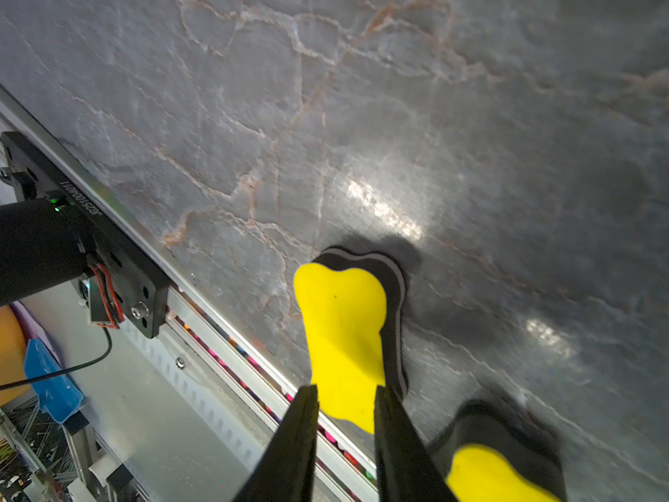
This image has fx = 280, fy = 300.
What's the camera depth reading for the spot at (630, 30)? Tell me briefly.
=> 5.9 centimetres.
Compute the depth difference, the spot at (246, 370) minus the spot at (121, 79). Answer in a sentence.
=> It's 4.6 centimetres deeper.
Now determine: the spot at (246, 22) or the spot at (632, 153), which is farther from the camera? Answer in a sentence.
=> I'd go with the spot at (246, 22).
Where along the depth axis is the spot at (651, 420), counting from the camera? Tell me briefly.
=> Around 8.3 centimetres.
